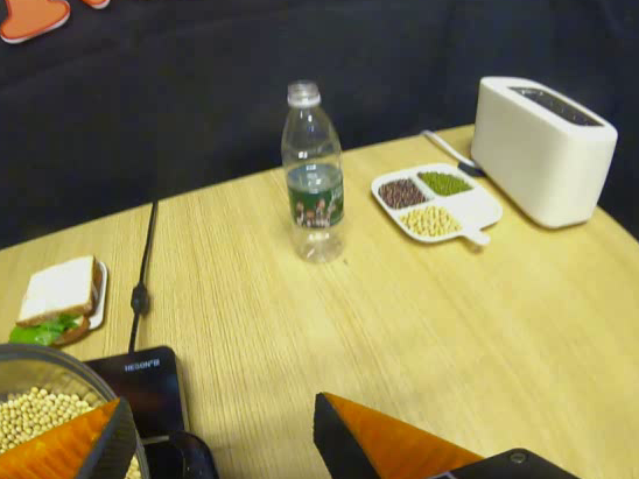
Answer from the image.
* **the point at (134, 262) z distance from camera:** 46 cm.
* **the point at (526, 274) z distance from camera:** 40 cm.
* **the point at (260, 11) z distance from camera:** 46 cm.
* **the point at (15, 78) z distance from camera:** 37 cm.
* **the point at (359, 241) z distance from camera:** 47 cm.
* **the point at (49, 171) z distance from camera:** 50 cm.
